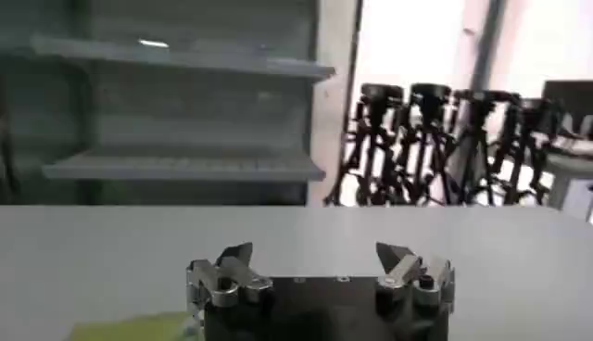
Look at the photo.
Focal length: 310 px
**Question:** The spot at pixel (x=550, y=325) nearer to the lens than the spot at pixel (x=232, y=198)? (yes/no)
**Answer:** yes

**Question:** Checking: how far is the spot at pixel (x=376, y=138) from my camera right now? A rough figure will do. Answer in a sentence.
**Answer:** Looking through the camera, the spot at pixel (x=376, y=138) is about 1.3 m away.

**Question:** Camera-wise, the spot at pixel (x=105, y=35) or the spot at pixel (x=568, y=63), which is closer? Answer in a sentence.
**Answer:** Between the spot at pixel (x=105, y=35) and the spot at pixel (x=568, y=63), the one closer to the camera is the spot at pixel (x=105, y=35).

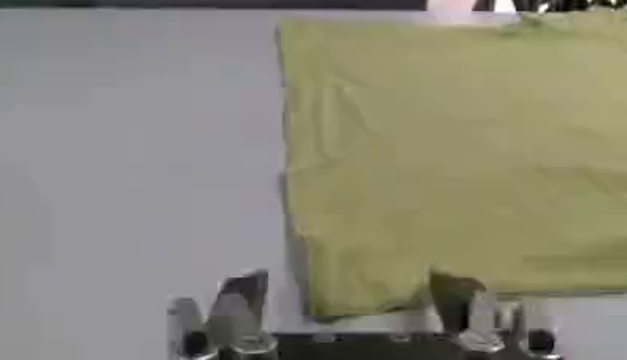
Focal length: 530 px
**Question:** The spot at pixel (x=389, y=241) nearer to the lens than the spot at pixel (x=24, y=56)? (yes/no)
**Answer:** yes

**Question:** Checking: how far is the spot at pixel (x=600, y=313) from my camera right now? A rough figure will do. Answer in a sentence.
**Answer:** Looking through the camera, the spot at pixel (x=600, y=313) is about 0.2 m away.

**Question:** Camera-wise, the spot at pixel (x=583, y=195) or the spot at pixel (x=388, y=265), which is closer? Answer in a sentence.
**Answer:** Between the spot at pixel (x=583, y=195) and the spot at pixel (x=388, y=265), the one closer to the camera is the spot at pixel (x=388, y=265).

